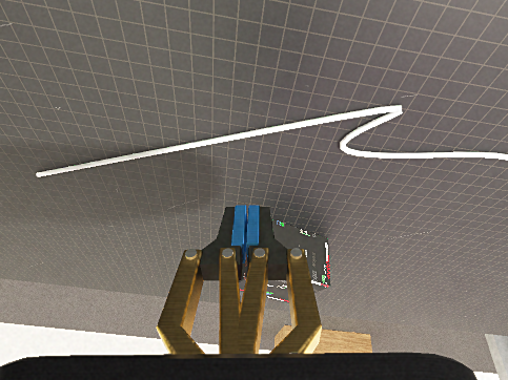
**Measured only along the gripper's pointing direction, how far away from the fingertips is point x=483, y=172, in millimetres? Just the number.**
41

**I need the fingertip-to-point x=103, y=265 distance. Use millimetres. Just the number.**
288

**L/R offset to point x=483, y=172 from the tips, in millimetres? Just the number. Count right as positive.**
144

